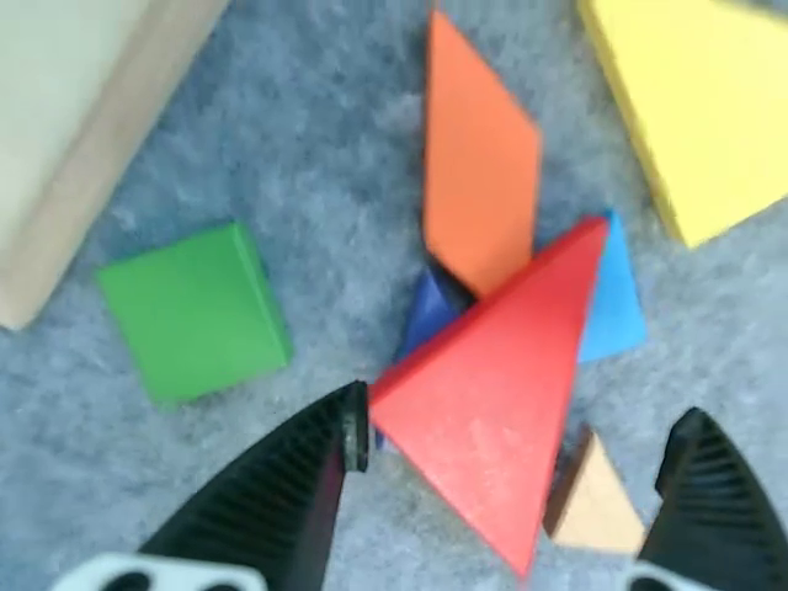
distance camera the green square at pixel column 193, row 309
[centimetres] 12.8 cm
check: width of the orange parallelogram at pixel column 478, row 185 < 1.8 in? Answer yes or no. yes
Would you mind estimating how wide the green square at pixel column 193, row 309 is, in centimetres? 3.5 cm
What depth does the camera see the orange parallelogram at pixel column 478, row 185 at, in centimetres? 12.3 cm
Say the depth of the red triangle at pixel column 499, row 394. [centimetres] 13.0 cm
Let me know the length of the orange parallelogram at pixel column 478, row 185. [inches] 2.0 in
